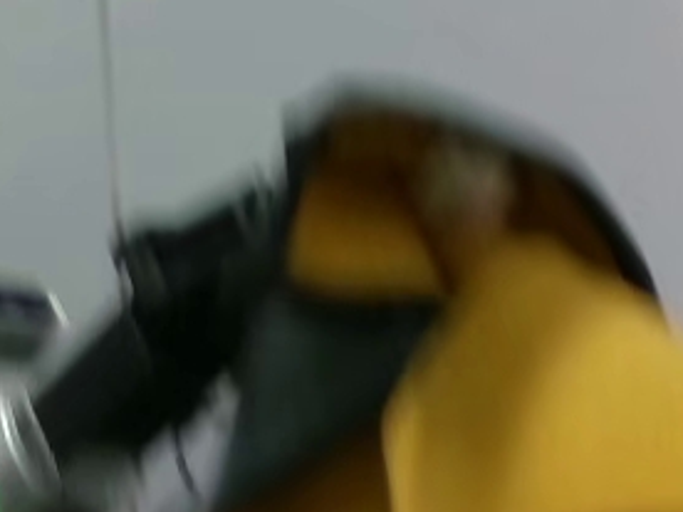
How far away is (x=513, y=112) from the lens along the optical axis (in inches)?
34.17

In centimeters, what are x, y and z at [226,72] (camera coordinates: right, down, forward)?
(-6.2, -9.9, 80.3)

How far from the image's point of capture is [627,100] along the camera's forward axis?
0.899 m

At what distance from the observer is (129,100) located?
780 millimetres

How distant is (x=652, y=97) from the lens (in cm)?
90.6

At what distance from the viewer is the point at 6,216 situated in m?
0.747

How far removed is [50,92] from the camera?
76.4 cm

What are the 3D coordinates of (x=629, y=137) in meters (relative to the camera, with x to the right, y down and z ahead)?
(0.166, -0.069, 0.896)

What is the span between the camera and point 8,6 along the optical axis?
76.0 centimetres

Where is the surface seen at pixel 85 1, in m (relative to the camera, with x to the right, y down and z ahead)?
(-0.134, -0.134, 0.776)

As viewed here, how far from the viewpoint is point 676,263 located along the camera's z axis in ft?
2.953

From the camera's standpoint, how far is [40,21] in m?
0.766
